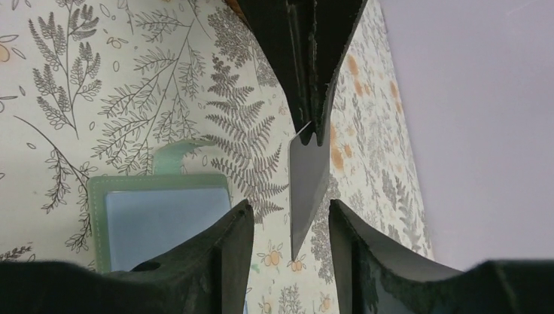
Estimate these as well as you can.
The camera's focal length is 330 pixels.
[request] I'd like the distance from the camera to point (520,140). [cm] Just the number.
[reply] 58.7
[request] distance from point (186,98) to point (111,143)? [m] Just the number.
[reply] 0.073
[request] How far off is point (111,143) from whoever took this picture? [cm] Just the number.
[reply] 20.8
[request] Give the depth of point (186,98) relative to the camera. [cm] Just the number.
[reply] 26.2
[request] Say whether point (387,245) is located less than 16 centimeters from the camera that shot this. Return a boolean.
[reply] true
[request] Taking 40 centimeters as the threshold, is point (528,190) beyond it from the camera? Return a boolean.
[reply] true
